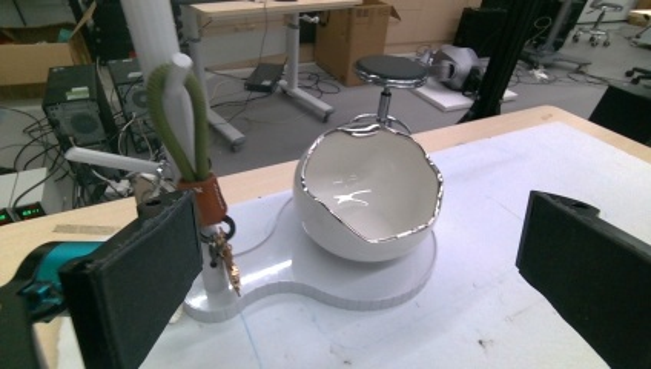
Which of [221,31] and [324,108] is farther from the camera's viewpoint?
[324,108]

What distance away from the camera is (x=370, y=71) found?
54.58 inches

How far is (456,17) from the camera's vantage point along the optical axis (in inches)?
125.77

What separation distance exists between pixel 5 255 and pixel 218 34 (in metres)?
1.618

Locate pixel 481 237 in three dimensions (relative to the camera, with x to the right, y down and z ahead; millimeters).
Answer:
(175, 60, 373)

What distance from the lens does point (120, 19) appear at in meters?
2.188

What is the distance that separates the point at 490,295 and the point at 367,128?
0.196 m

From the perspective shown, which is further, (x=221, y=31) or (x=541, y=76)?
(x=541, y=76)

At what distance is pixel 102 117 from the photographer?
1.268m

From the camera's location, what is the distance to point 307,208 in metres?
0.274

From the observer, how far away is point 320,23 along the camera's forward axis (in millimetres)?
2447

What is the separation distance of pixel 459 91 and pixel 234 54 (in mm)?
1546

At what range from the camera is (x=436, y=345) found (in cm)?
27.1

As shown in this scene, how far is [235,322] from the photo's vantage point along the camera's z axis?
0.903ft

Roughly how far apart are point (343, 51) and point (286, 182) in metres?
2.057

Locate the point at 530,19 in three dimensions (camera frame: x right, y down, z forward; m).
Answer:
(0.778, -0.626, 1.255)
